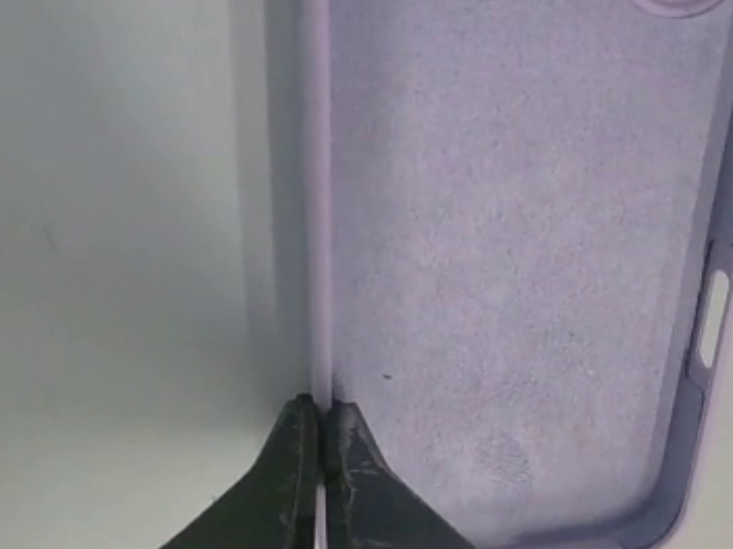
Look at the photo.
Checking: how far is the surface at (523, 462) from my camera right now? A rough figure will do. 0.17 m.
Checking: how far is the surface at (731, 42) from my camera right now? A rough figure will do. 0.14 m.
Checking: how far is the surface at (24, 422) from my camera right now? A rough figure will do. 0.13 m.
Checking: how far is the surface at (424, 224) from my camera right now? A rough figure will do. 0.14 m.
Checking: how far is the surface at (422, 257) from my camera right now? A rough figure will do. 0.14 m.
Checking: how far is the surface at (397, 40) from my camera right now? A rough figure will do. 0.13 m.
